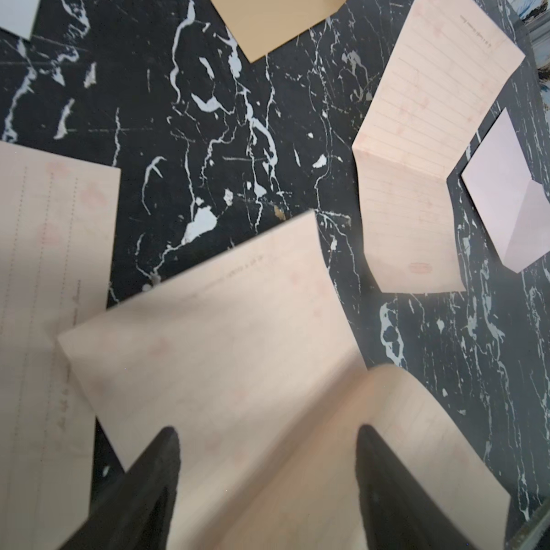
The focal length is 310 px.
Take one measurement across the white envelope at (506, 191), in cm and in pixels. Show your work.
Physical size ≈ 14.9 cm
Edge pixels: (482, 141), (538, 258)
Apparent size = √((538 − 482)² + (258 − 141)²) = 130 px
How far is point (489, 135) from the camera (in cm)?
38.7
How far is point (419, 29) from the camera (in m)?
0.198
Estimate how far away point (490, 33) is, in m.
0.222
